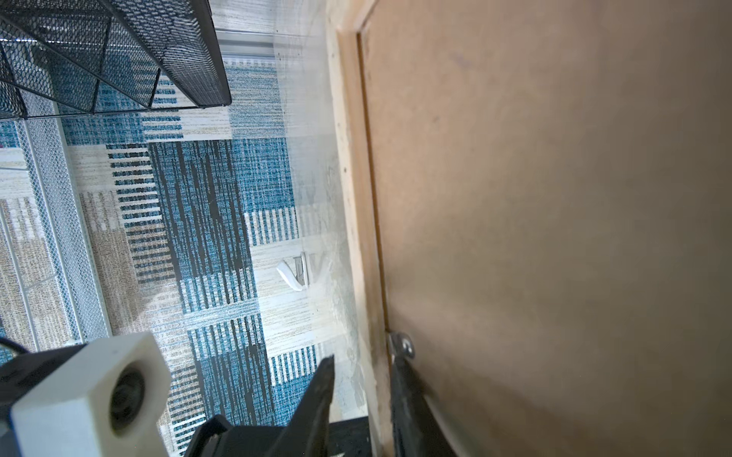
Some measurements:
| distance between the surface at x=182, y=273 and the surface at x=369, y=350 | 55.8 cm |
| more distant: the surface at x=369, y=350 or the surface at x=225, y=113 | the surface at x=225, y=113 |
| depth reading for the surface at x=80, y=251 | 43.7 cm |
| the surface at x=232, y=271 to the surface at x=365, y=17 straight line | 56.9 cm |
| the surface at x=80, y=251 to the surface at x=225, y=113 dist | 33.3 cm |
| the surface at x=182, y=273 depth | 51.8 cm |
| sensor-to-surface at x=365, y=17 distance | 7.9 cm |
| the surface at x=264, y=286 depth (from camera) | 57.9 cm |
